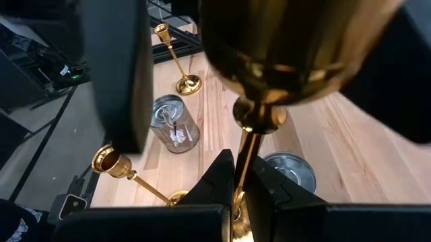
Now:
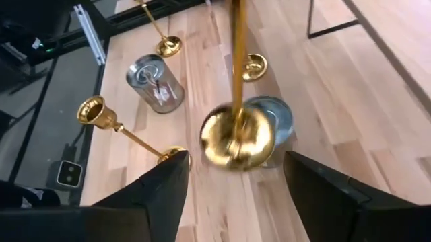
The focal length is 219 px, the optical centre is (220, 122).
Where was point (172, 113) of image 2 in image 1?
[185, 153]
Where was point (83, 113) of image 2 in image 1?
[98, 161]
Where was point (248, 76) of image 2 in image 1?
hidden
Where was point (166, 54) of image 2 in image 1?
[185, 92]
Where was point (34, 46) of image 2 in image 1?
[61, 72]
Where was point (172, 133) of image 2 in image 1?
[183, 175]
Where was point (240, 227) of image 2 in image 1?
out of view
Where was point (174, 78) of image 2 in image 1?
[191, 119]
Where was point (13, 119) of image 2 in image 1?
[28, 133]
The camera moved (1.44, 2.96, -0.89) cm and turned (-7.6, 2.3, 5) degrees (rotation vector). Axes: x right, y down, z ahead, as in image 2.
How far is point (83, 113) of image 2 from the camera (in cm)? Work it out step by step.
Same point in image 1: (98, 161)
Lens distortion: small
With the camera's turn undone = (98, 161) rotated by (7.6, -2.3, -5) degrees = (91, 143)
Parallax in y = 143 - 113 = 30 px
Pixels from centre = 143 - 122 = 21 px
Depth = (focal length * move down - pixels from centre * move ahead) / parallax = (219 * 2.96 - 21 * (-0.89)) / 30 = (648.24 - (-18.69)) / 30 = 666.93 / 30 = 22.2 cm
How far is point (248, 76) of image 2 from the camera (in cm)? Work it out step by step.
Same point in image 1: hidden, so can't triangulate
Depth by eye ~ 42.8 cm
